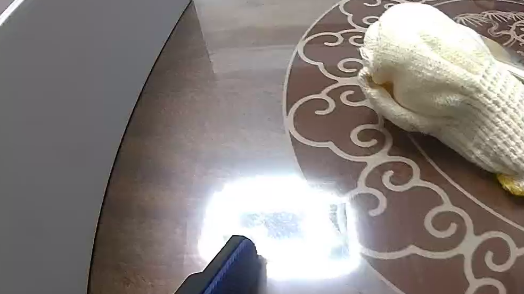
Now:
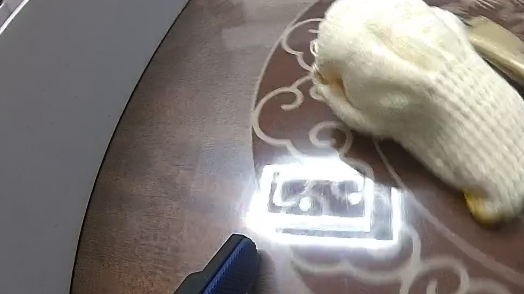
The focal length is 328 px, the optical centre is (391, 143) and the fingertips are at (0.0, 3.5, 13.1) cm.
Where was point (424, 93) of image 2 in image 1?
[473, 92]
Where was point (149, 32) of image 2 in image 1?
[149, 41]
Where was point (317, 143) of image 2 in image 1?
[359, 143]
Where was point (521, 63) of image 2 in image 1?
[521, 70]
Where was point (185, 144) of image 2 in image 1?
[212, 150]
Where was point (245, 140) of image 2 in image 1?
[283, 144]
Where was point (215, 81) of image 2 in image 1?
[232, 91]
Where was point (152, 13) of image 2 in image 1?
[153, 21]
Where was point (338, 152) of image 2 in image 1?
[381, 150]
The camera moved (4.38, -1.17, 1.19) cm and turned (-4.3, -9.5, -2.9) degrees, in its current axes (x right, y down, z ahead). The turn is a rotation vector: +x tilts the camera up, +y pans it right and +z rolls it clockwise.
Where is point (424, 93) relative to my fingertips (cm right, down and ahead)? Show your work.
In image 1: (473, 92)
Lens distortion: small
Without the rotation = (473, 92) rotated by (4.3, 9.5, 2.9) degrees = (539, 69)
Parallax in x = 539 - 424 = 115 px
Pixels from centre = 539 - 391 = 148 px
Depth = (focal length * move right - pixels from centre * move ahead) / parallax = (328 * 4.38 - 148 * 1.19) / 115 = (1436.64 - 176.12) / 115 = 1260.52 / 115 = 11.0 cm
Right of the camera = (x - centre x) * depth / focal length = (424 - 391) * 11.0 / 328 = 1.1 cm
Down from the camera = (y - centre y) * depth / focal length = (93 - 143) * 11.0 / 328 = -1.7 cm
From the fingertips = (right, down, depth) - fingertips = (1.1, -1.7, 11.0) - (0.0, 3.5, 13.1) = (1.1, -5.2, -2.1) cm
If I closed now, would that point be between the fingertips? no
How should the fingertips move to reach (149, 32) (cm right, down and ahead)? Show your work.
In image 1: (149, 41)
Lens distortion: too large to triangulate
Depth ~ 17.5 cm
Right of the camera ~ -17.1 cm
Down from the camera ~ -7.9 cm
From the fingertips = (right, down, depth) - fingertips = (-17.1, -7.9, 17.5) - (0.0, 3.5, 13.1) = (-17.1, -11.4, 4.4) cm
If I closed now, would that point be between the fingertips? no
